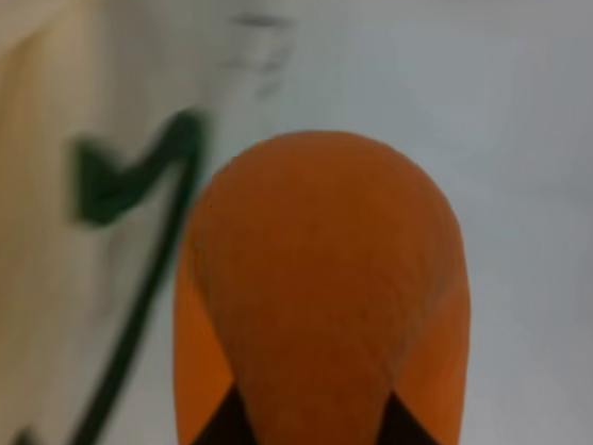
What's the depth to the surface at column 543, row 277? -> 32.9 cm
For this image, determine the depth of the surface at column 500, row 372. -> 33.0 cm
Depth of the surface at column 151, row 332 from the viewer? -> 38.6 cm
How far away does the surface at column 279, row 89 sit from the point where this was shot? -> 37.9 cm
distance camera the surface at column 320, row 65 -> 37.7 cm
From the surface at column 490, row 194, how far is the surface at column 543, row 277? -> 5.0 cm
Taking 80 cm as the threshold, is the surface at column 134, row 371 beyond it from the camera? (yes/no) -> no
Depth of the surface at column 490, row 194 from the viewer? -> 34.1 cm
